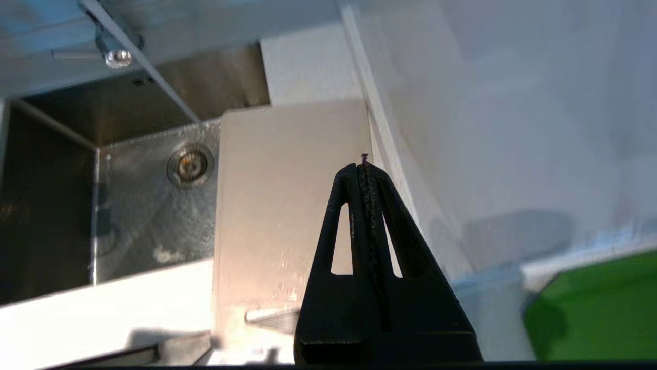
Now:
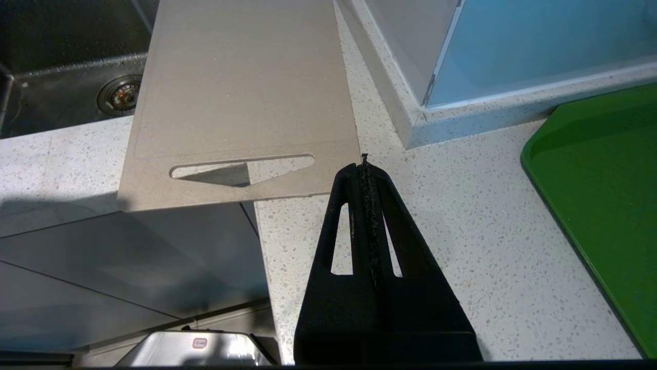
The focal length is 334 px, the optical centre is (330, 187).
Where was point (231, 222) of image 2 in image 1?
hidden
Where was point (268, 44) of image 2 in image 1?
[314, 187]
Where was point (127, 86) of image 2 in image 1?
[189, 155]
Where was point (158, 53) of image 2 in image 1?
[226, 195]
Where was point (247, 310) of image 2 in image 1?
hidden
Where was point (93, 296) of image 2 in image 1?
hidden
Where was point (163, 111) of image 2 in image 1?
[235, 256]
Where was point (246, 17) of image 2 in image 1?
[294, 154]
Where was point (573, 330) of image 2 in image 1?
out of view
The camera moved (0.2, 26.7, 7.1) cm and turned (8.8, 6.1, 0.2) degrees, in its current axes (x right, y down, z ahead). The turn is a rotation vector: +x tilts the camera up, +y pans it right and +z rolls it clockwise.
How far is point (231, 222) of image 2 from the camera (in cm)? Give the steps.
Match in image 1: hidden, so can't triangulate
Depth by eye ~ 49.1 cm
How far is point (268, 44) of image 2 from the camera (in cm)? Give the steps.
Match in image 1: (314, 187)
Lens distortion: small
Corrected for the turn = (314, 187) rotated by (-8.8, -6.1, -0.2) degrees = (278, 239)
Parallax in y = 239 - 44 = 195 px
Pixels from centre = 239 - 187 = 52 px
Depth = (focal length * move down - pixels from centre * move ahead) / parallax = (334 * 26.7 - 52 * 7.1) / 195 = (8917.8 - 369.2) / 195 = 8548.6 / 195 = 43.8 cm
